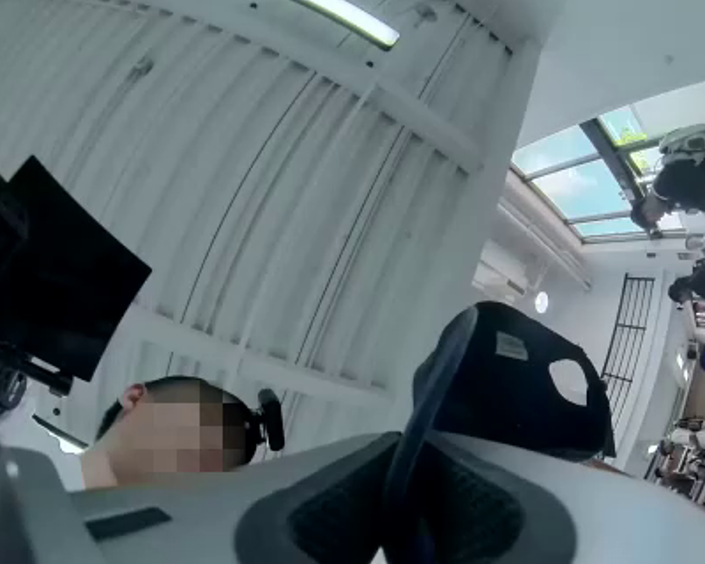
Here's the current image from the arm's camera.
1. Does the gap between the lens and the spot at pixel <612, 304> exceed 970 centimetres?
no
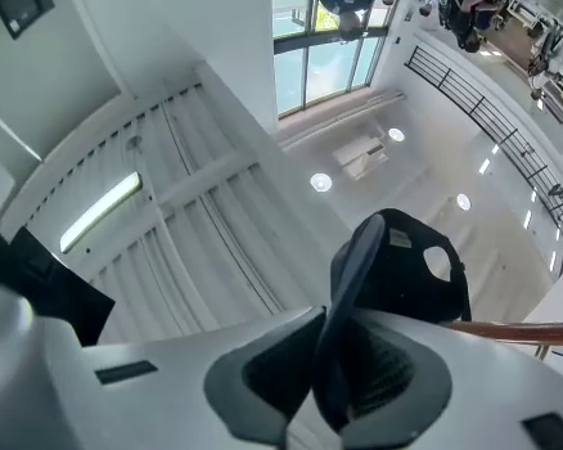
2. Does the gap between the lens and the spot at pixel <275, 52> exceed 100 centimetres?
yes
